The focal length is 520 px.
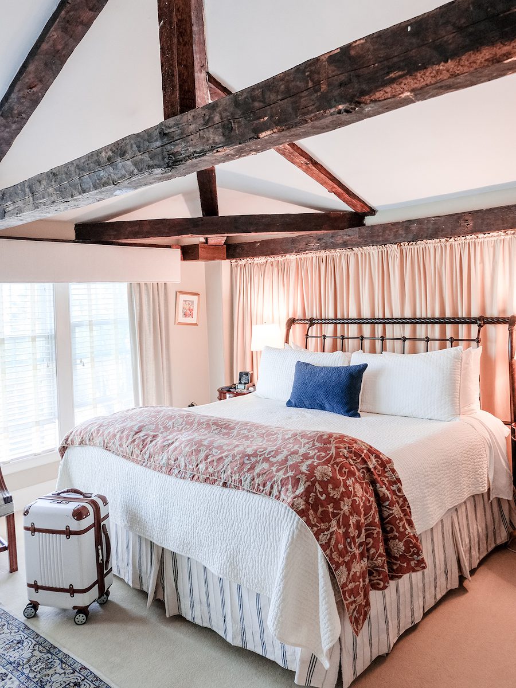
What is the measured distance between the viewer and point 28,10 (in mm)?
2289

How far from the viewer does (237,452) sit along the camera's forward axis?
2.37 m

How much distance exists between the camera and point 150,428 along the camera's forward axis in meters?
2.85

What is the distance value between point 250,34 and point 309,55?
0.97 feet

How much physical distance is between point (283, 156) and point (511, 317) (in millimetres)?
1815

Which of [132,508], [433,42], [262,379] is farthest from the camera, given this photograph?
[262,379]

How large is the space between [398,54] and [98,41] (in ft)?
5.71

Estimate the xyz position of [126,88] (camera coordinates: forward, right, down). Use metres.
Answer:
(2.76, -0.70, -1.37)

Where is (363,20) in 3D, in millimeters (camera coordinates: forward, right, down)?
(2205, 451, -1381)

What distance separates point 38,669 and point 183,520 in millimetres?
863

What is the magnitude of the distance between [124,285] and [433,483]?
132 inches

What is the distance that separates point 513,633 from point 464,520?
595 millimetres

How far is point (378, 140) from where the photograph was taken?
9.80ft

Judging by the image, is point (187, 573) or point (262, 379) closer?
point (187, 573)

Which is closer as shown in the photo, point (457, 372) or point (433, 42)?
point (433, 42)

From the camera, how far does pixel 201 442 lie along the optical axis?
2.55 metres

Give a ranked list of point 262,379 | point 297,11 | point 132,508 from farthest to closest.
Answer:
point 262,379
point 132,508
point 297,11

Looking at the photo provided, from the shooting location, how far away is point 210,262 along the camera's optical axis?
5461 millimetres

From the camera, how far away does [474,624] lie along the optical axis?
2.49m

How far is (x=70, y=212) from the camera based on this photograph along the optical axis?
4109 millimetres

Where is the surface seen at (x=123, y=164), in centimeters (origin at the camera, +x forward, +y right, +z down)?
(215, -56, -75)

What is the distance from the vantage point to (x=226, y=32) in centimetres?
242

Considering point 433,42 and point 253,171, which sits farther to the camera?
point 253,171
